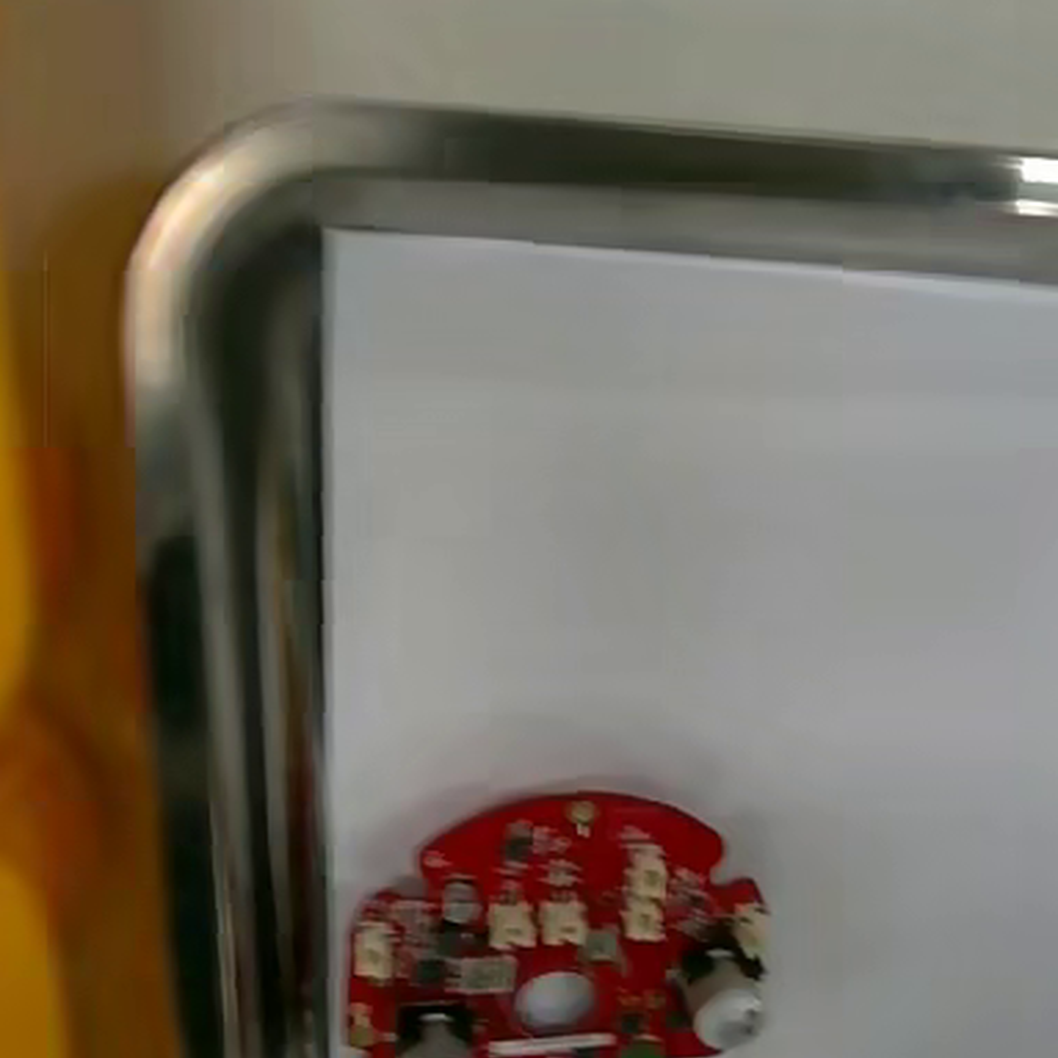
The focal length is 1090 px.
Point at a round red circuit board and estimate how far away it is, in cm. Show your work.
Position in the image: (537, 946)
Edge pixels: (352, 959), (761, 959)
Size in pixels = 761 - 352 = 409 px
Actual size ≈ 8.8 cm
Depth = focal length * actual size / size in pixels = 1090 * 8.8 / 409 = 23.5 cm
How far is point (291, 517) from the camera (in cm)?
20.4
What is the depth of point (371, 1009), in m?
0.226
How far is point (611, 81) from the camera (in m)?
0.208
